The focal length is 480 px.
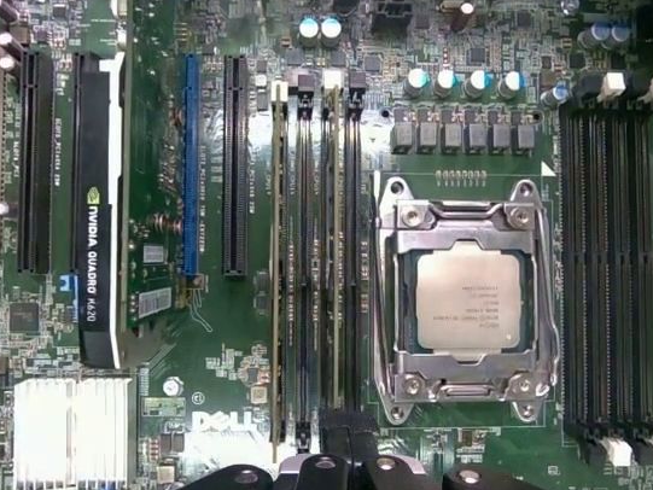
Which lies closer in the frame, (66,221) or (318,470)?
(318,470)

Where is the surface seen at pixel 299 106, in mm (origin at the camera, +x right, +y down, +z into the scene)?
(-11, -55, 192)

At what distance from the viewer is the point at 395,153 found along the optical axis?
0.672 feet

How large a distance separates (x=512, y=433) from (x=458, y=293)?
65 mm

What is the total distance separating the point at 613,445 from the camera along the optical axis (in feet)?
0.616

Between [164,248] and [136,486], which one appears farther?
[136,486]

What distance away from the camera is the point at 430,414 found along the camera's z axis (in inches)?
7.91

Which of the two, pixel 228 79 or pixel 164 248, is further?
pixel 228 79

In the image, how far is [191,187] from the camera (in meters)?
0.194

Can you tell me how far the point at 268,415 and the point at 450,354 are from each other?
0.079m

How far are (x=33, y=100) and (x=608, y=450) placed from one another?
0.884 feet

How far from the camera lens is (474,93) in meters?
0.204

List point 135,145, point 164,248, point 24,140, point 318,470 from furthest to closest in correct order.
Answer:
1. point 24,140
2. point 164,248
3. point 135,145
4. point 318,470

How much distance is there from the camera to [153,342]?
0.162m

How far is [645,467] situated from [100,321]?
22.6 cm

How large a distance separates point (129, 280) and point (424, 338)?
118 mm

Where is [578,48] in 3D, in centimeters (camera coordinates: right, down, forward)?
(11.1, -8.7, 21.2)

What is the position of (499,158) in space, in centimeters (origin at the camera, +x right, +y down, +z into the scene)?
(7.4, -3.7, 20.8)

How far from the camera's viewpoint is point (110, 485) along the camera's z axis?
0.624ft

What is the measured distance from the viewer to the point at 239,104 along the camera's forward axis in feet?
0.651

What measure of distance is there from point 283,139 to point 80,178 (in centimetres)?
9.0

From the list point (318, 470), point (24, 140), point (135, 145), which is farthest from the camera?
point (24, 140)

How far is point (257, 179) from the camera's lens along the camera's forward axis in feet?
0.659
